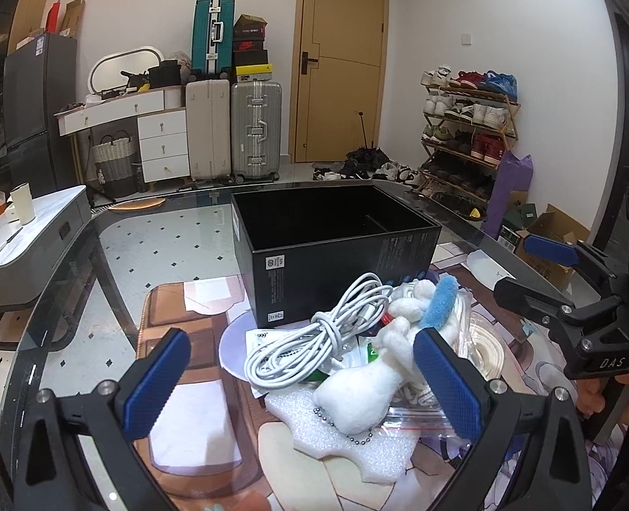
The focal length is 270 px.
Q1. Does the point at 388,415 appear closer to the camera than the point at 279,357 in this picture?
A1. Yes.

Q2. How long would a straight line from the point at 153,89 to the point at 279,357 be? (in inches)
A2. 71.8

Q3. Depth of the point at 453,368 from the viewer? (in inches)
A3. 2.9

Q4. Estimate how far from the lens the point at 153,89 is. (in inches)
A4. 47.6

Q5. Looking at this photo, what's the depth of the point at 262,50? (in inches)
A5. 55.6

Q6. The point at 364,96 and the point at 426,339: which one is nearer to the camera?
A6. point at 426,339

